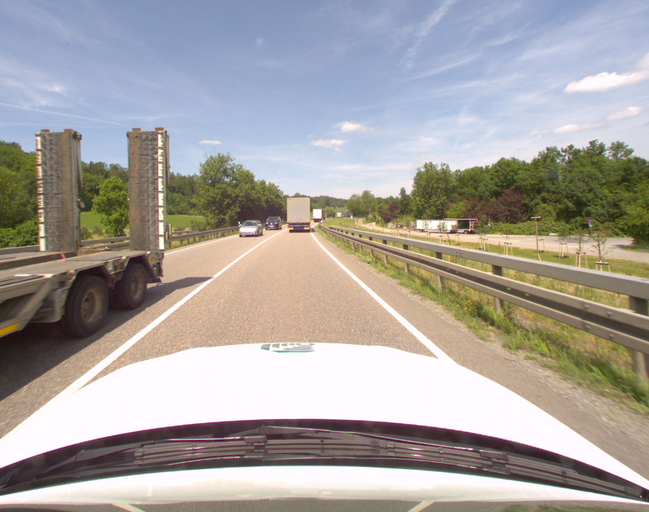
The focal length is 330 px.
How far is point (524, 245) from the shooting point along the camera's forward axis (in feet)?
184

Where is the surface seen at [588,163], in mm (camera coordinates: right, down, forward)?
(52735, -18872, 73311)

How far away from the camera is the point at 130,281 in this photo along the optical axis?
17.4 feet

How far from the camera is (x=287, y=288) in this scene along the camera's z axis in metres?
7.38

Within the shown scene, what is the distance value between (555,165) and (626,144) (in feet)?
59.3

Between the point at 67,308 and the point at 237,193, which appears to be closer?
the point at 67,308

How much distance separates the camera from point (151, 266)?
617 cm

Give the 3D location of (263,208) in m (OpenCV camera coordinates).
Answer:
(-13.34, -9.96, 69.37)

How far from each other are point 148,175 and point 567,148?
9713 centimetres

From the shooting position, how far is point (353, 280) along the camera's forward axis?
8.55m

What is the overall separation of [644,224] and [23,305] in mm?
60057

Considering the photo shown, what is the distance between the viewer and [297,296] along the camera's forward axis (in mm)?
6814

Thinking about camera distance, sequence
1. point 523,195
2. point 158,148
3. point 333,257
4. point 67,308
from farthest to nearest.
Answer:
point 523,195 > point 333,257 > point 158,148 > point 67,308

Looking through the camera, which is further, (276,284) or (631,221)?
(631,221)

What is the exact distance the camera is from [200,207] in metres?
52.1

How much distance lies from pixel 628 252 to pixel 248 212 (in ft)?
171

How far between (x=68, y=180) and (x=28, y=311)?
5320mm

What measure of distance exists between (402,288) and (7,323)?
673 centimetres

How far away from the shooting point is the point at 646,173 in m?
66.4

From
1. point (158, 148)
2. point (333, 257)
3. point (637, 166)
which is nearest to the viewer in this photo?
point (158, 148)

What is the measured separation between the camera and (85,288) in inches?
158

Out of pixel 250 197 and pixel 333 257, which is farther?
pixel 250 197

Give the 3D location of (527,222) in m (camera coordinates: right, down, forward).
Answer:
(42.87, -7.56, 77.48)
